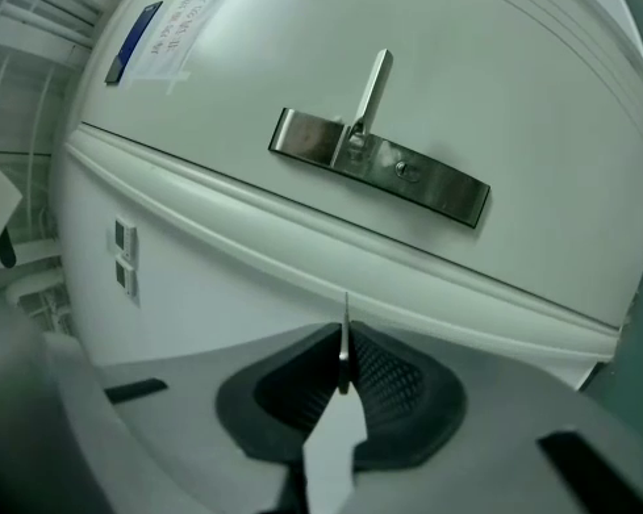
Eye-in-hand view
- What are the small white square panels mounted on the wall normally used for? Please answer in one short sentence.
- They look like wall switches, which are normally used to turn lights or other devices on and off.
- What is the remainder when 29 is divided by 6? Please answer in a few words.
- The remainder is 5.
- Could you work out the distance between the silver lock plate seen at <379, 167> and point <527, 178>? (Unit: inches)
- 9.8 in
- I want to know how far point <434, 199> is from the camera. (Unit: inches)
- 9.2 in
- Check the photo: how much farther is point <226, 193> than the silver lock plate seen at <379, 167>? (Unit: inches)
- 2.5 in
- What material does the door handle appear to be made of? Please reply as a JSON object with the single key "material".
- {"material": "metal"}
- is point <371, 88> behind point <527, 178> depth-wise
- no
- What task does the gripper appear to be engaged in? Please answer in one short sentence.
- The gripper appears to be approaching a door, possibly to operate its handle.
